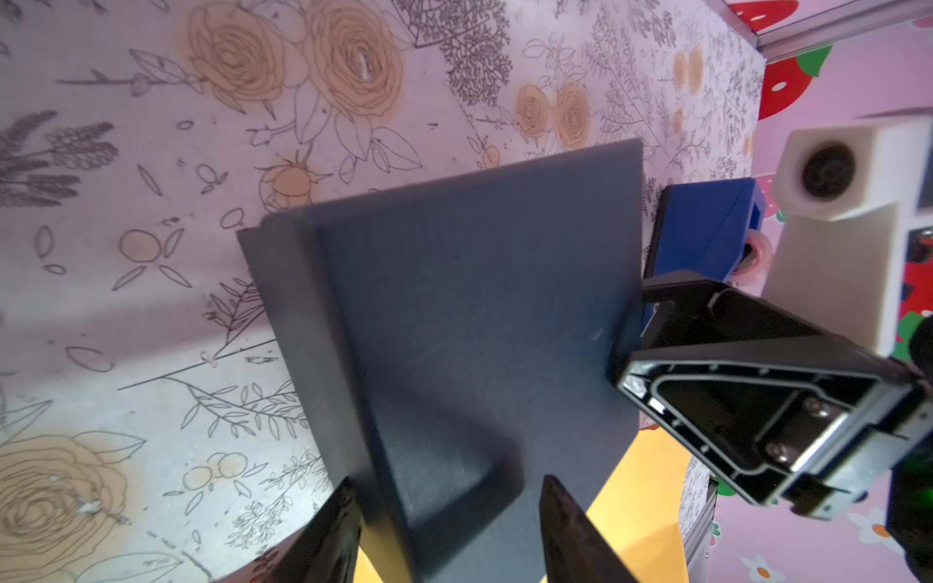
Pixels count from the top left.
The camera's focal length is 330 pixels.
1. camera frame (x right, y down, z forward): where is the blue tape dispenser relative to the fingertip point, in centimeters?
(22.1, -11.4, 18.7)
